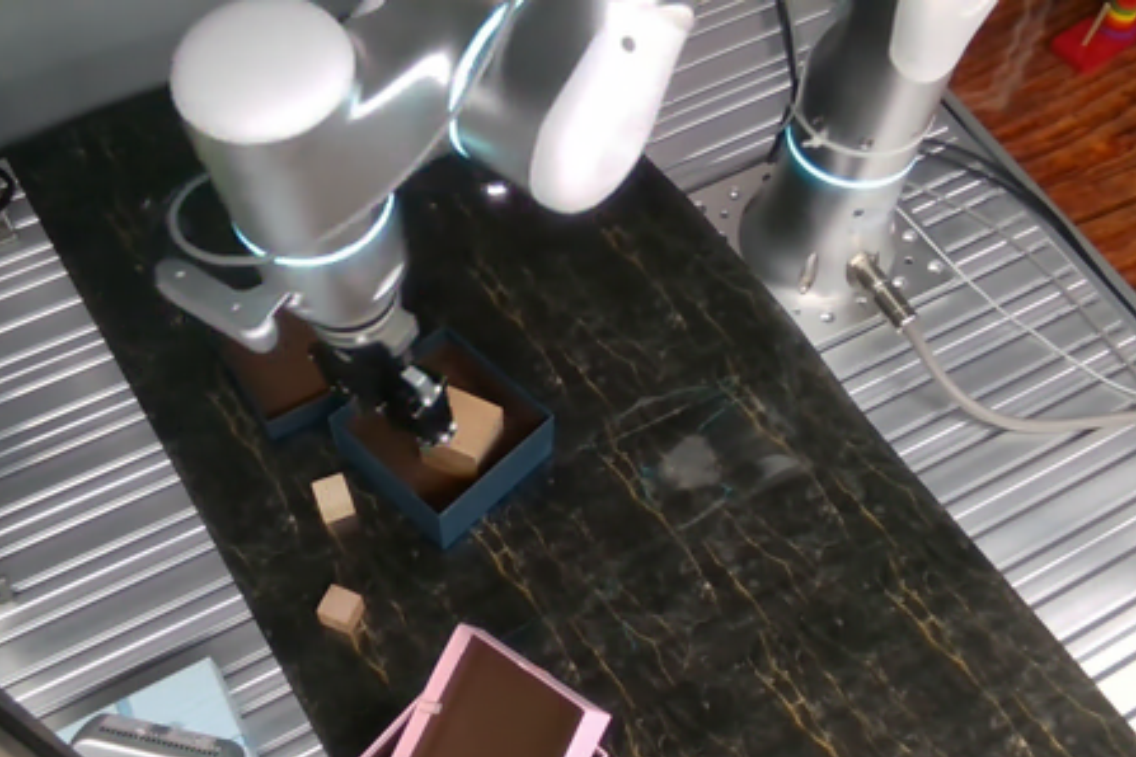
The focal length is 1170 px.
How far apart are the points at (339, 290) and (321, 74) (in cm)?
17.1
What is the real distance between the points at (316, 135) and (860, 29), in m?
0.533
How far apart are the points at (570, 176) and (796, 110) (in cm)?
51.4
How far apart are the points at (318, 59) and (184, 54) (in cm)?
6.5
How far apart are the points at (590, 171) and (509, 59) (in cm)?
7.3
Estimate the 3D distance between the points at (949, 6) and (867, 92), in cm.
10.9
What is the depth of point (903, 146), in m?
1.044
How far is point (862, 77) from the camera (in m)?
0.977
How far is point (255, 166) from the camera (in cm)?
61.9
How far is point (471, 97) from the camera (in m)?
0.643
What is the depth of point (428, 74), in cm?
63.3
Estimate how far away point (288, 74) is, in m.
0.574
